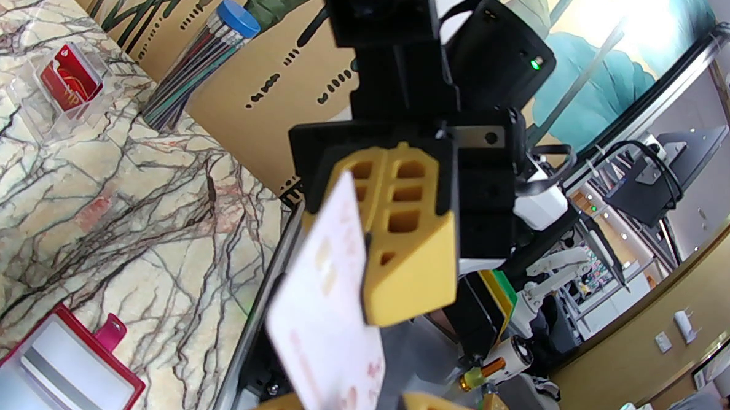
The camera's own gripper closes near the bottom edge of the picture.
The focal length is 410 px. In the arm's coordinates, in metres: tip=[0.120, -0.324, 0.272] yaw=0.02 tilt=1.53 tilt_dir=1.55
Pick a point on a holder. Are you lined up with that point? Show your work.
Holder: pixel (110, 332)
Where the gripper would land if it went straight down: (333, 395)
Gap right in the picture ≈ -0.035 m
Gap up in the picture ≈ 0.150 m
Picture right, in the arm's axes = (cos(yaw), sin(yaw)) = (cos(0.02), sin(0.02)) = (1.000, 0.020)
Picture up, in the arm's axes = (-sin(yaw), cos(yaw)) = (-0.020, 1.000)
Move = gap right · picture right + gap up · picture up = -0.035 · (1.000, 0.020) + 0.150 · (-0.020, 1.000) = (-0.038, 0.149) m
Goal = tip + move = (0.120, -0.324) + (-0.038, 0.149) = (0.082, -0.175) m
Length of the move = √((-0.038)² + 0.149²) = 0.154 m
Lined up (within 0.02 m)? 0.154 ≥ 0.02, so no
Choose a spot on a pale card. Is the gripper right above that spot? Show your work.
Pale card: pixel (325, 321)
Where the gripper would land if it went straight down: (333, 395)
Gap right in the picture ≈ -0.013 m
Gap up in the picture ≈ 0.010 m
Picture right, in the arm's axes = (cos(yaw), sin(yaw)) = (cos(0.02), sin(0.02)) = (1.000, 0.020)
Picture up, in the arm's axes = (-sin(yaw), cos(yaw)) = (-0.020, 1.000)
Move = gap right · picture right + gap up · picture up = -0.013 · (1.000, 0.020) + 0.010 · (-0.020, 1.000) = (-0.013, 0.010) m
Goal = tip + move = (0.120, -0.324) + (-0.013, 0.010) = (0.107, -0.314) m
Length of the move = √((-0.013)² + 0.010²) = 0.016 m
Lined up (within 0.02 m)? 0.016 < 0.02, so yes
